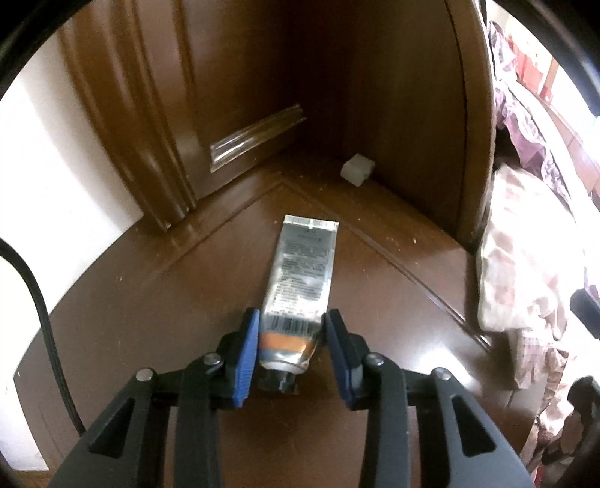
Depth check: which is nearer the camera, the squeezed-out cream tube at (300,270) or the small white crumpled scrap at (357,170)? Closer: the squeezed-out cream tube
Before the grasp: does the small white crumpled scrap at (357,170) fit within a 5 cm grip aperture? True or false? true
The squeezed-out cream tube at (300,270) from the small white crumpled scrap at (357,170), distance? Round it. About 11 cm apart.
